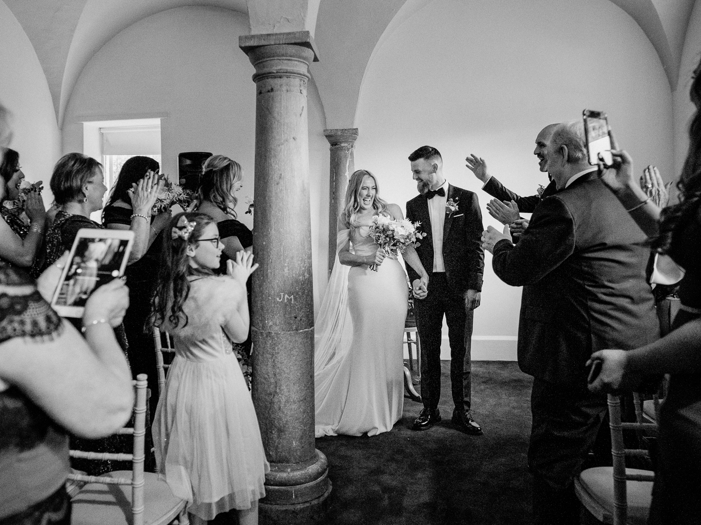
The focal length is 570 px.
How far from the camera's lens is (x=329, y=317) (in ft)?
17.1

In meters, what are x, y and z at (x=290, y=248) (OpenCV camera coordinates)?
(-0.33, -0.08, 3.13)

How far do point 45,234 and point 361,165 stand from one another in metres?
5.12

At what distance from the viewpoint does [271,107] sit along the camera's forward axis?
10.1 feet

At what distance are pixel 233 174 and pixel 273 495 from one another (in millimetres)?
1905

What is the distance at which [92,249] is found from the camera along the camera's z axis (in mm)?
1314

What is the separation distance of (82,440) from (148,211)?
1.19m

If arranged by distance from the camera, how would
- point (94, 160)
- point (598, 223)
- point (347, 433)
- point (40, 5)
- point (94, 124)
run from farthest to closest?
point (94, 124) > point (40, 5) > point (347, 433) > point (94, 160) > point (598, 223)

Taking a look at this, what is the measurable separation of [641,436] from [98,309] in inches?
112

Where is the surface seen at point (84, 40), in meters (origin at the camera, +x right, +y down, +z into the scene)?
(-3.54, -2.95, 7.50)

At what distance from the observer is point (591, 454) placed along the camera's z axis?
134 inches

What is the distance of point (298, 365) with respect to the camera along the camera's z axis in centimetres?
315

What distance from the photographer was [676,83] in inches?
268

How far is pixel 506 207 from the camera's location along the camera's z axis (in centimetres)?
291

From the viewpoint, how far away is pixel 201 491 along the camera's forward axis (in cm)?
238

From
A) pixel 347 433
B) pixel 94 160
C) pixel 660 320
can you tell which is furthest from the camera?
pixel 347 433

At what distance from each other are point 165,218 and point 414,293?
2059mm

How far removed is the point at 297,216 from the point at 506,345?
4900 millimetres

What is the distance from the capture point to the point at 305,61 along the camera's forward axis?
3163 millimetres

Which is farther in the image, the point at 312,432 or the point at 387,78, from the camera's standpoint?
the point at 387,78

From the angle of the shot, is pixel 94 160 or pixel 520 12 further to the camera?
pixel 520 12

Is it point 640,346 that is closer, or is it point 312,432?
point 640,346

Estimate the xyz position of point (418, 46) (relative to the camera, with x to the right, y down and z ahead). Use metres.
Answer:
(0.87, -2.77, 7.31)
